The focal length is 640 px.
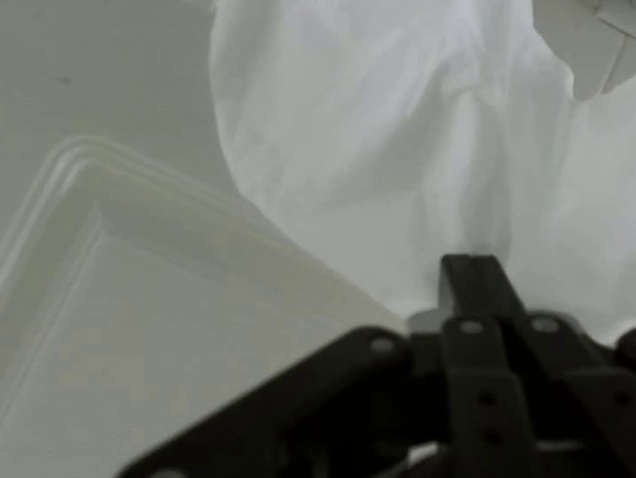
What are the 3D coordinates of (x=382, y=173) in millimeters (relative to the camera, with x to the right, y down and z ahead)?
(17, -17, 167)

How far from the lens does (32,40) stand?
0.766ft

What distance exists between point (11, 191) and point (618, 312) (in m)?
0.201

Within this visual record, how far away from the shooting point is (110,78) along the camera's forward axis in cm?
23.4

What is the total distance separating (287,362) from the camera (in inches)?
9.46

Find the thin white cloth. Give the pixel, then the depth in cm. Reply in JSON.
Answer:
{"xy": [381, 111], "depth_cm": 16.4}

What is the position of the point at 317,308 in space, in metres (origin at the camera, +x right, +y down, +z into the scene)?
(0.000, 0.026, 0.241)

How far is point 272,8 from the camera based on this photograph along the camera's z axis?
167 millimetres

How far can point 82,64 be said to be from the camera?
234 mm

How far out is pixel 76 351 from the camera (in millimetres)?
234

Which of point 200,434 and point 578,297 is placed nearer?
point 200,434

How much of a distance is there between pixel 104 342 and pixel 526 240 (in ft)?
0.498

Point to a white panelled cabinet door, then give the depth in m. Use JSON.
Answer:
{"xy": [144, 383], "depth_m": 0.236}

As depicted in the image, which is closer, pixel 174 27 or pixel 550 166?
pixel 550 166

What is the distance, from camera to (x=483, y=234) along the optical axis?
6.37 inches

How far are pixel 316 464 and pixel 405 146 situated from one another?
8.8 cm

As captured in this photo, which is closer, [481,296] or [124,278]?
[481,296]

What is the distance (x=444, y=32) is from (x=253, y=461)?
0.114 meters

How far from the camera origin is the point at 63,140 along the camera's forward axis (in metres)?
0.233
